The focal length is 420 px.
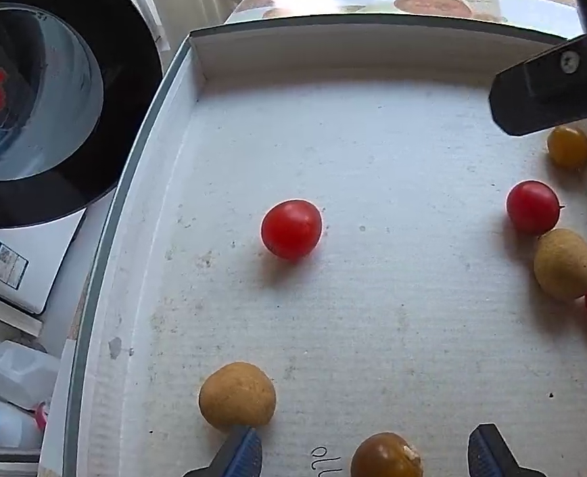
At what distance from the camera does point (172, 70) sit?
0.663ft

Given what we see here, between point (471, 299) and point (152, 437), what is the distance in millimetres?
135

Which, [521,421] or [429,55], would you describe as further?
[429,55]

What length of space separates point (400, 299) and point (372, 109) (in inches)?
4.04

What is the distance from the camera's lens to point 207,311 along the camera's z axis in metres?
0.16

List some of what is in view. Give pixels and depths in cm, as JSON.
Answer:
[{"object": "white tray", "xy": [118, 268], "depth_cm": 16.0}, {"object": "tan round fruit", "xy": [236, 394], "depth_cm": 12.3}, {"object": "brown-yellow tomato", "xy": [386, 469], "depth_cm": 10.6}]

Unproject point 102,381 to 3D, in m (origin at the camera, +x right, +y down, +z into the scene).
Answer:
(-0.075, 0.050, 0.141)

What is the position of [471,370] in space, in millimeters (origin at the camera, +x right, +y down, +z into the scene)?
(63, 46, 133)

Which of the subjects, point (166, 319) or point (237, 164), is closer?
point (166, 319)

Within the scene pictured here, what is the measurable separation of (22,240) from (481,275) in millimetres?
867

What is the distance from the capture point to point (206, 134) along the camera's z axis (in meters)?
0.21

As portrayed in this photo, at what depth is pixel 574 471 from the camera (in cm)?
10.7

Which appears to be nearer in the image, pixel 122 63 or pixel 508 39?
pixel 508 39

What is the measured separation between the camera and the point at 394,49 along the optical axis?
0.685 feet

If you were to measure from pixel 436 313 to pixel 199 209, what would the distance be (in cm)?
11.3

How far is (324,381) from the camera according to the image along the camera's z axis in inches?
5.54

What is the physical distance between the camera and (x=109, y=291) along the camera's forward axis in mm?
153

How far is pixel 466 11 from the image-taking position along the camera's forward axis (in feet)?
0.81
